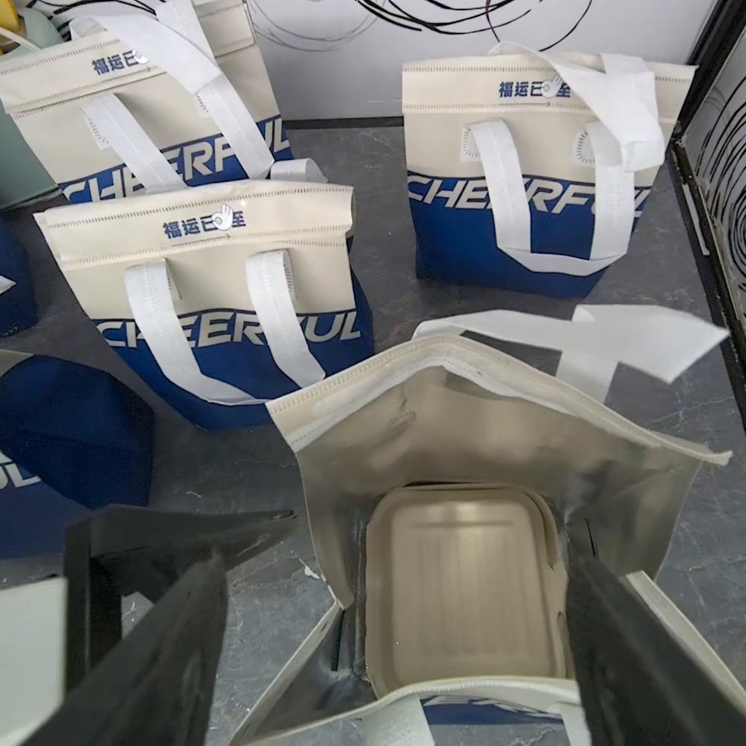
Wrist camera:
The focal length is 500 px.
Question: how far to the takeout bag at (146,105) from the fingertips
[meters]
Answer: 0.420m

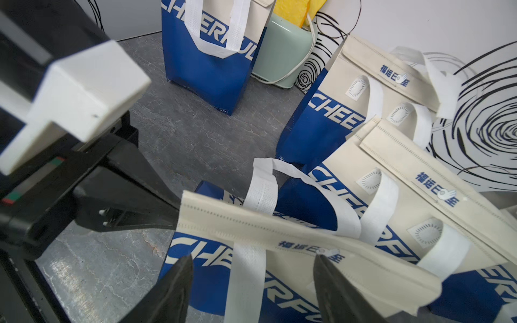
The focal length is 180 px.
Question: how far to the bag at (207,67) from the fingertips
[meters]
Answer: 0.383m

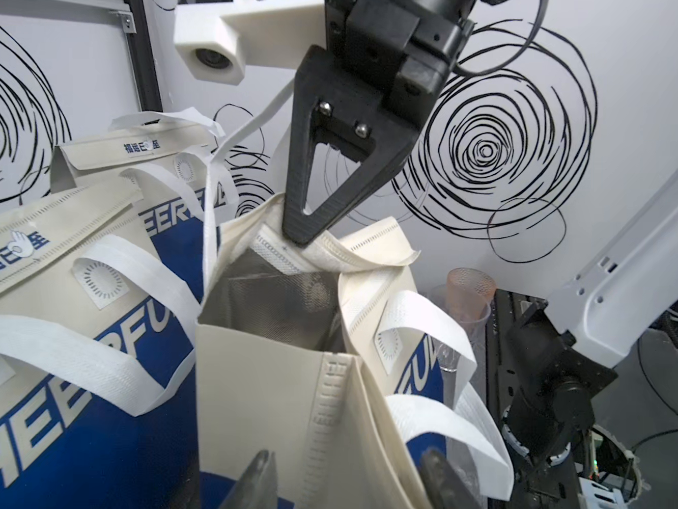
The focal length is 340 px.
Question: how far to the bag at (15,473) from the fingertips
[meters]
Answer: 0.203m

